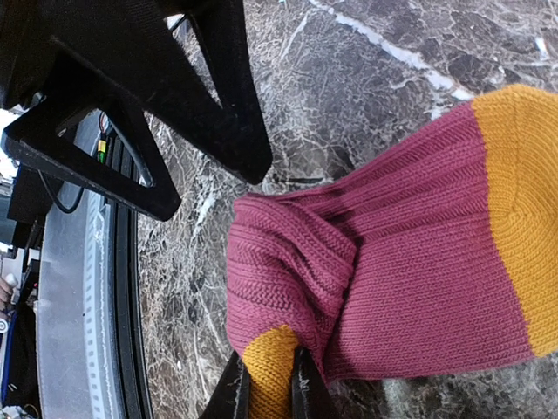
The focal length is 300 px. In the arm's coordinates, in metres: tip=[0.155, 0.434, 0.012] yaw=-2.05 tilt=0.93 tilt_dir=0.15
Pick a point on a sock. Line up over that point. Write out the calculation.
Sock: at (413, 266)
Where the gripper would land: (271, 361)
Gap right in the image ≈ 0.046 m
Gap up in the image ≈ 0.030 m
Image right, in the arm's axes = (cos(yaw), sin(yaw)) = (cos(-2.05), sin(-2.05)) = (-0.461, -0.887)
Image up, in the arm's axes = (-sin(yaw), cos(yaw)) = (0.887, -0.461)
Move = gap right × image right + gap up × image up = 0.046 × (-0.461, -0.887) + 0.030 × (0.887, -0.461) = (0.005, -0.055) m
New position = tip + move = (0.155, 0.434) + (0.005, -0.055) = (0.160, 0.379) m
Length of the move = √(0.005² + (-0.055)²) = 0.055 m
Lined up to begin with (within 0.02 m)? 0.055 ≥ 0.02, so no
